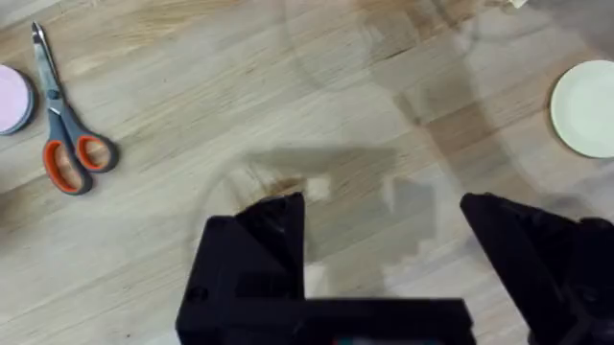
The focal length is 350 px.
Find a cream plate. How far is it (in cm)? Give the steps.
Position in the image: (585, 108)
Edges: (580, 63), (580, 154)
Size in pixels = 154 - 63 = 91 px
True size ≈ 10.7 cm
Depth = focal length · true size / size in pixels = 350 · 10.7 / 91 = 41.2 cm
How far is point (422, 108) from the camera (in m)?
0.413
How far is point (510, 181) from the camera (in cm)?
41.0
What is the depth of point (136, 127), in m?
0.413
